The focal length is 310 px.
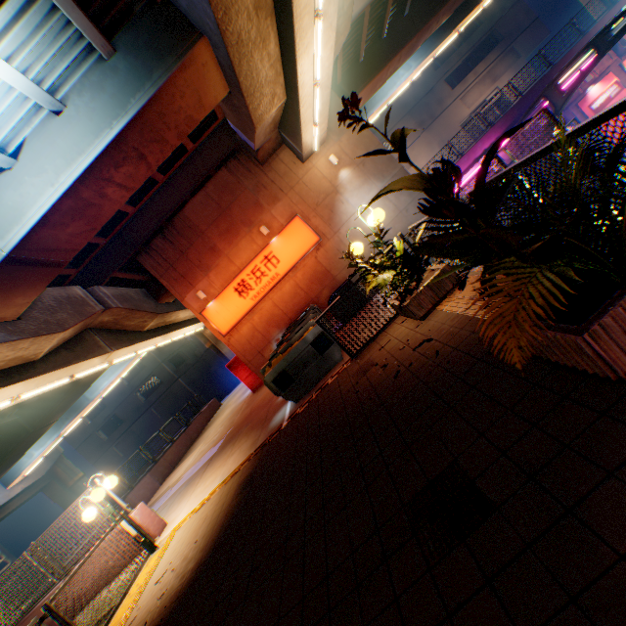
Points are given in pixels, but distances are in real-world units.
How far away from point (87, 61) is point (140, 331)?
13393 mm

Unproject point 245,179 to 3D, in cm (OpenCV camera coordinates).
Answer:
(-326, -640, 1499)

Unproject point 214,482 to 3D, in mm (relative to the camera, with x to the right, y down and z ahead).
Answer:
(-2530, 4367, 8055)

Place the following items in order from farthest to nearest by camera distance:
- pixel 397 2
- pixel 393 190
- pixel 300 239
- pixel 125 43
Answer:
pixel 397 2
pixel 300 239
pixel 125 43
pixel 393 190

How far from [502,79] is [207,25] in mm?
46247

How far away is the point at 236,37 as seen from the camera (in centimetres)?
684

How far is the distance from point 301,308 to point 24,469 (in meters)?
28.2

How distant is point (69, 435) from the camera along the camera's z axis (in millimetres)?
41562

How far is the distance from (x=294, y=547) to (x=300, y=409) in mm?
3814

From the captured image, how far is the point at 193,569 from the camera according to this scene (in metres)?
4.86

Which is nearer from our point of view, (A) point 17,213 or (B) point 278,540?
(B) point 278,540

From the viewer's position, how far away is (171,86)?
300 inches

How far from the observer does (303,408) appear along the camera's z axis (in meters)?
7.05

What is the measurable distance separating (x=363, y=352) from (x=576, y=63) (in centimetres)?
1886

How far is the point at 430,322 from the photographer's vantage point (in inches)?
205

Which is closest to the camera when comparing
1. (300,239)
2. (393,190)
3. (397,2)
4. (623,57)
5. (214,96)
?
(393,190)

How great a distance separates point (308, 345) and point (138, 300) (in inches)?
527

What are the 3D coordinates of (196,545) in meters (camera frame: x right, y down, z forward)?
(-2.09, 4.15, 5.59)

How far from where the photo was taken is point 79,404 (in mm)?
25094

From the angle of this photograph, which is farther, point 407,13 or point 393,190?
point 407,13

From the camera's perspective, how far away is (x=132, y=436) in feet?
137

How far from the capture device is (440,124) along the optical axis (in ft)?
127

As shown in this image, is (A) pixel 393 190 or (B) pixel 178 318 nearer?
(A) pixel 393 190
